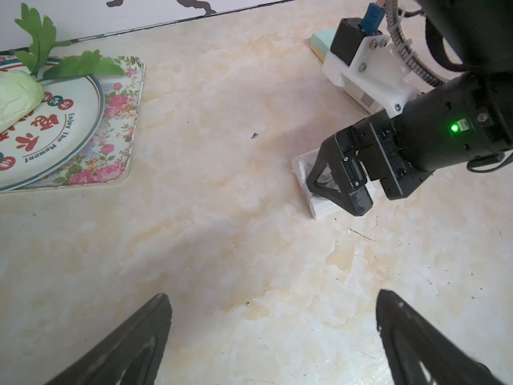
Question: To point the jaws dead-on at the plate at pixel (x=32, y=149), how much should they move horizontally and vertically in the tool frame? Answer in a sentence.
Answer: Go 290mm to the left and 5mm up.

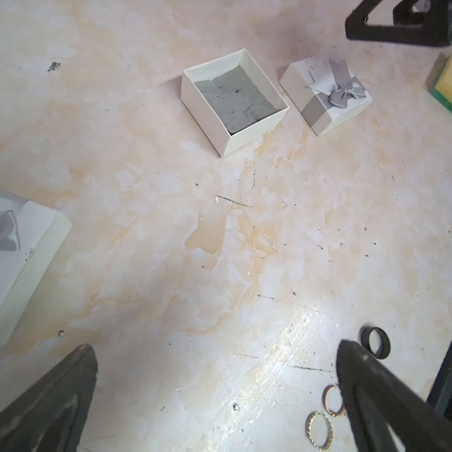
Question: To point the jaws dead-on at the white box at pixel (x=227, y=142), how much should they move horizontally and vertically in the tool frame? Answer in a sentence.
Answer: Go 12mm to the right and 42mm up.

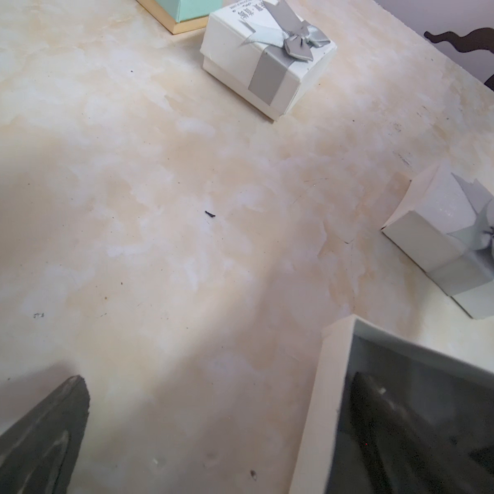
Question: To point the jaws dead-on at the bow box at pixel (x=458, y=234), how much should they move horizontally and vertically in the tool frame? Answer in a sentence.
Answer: Go 145mm to the right and 14mm up.

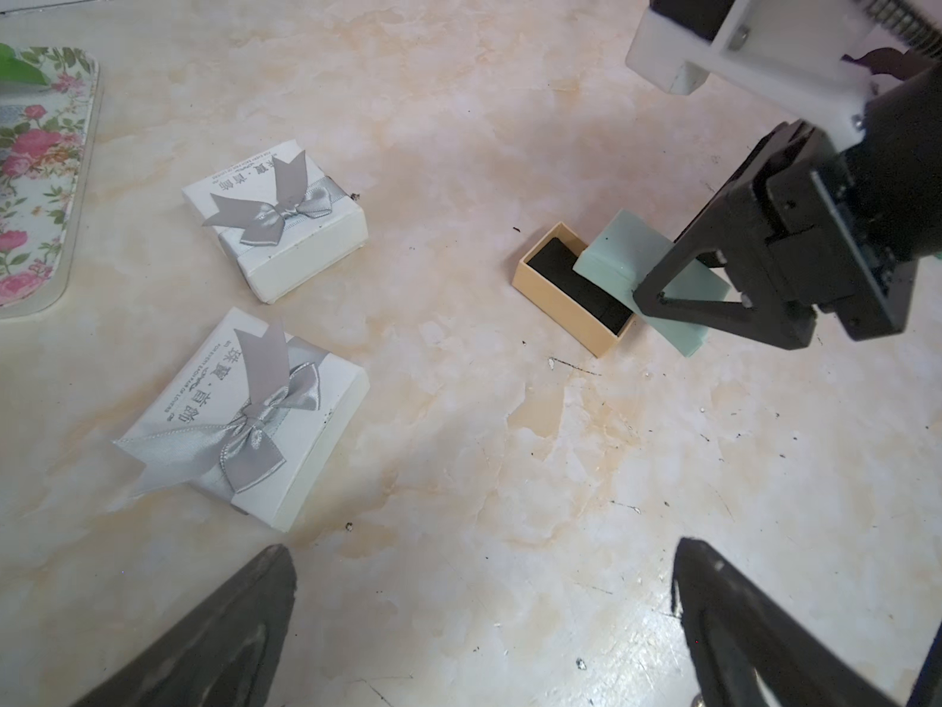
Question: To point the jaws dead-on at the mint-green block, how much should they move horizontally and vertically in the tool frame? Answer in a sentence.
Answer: Go 87mm to the right and 27mm up.

